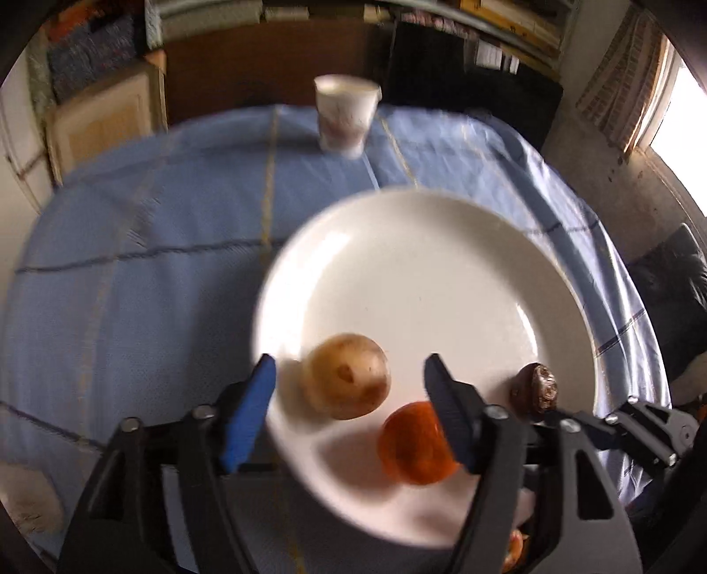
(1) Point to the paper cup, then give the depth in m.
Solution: (347, 115), 0.24 metres
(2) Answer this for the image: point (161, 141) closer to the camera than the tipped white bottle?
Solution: I can't see the tipped white bottle here.
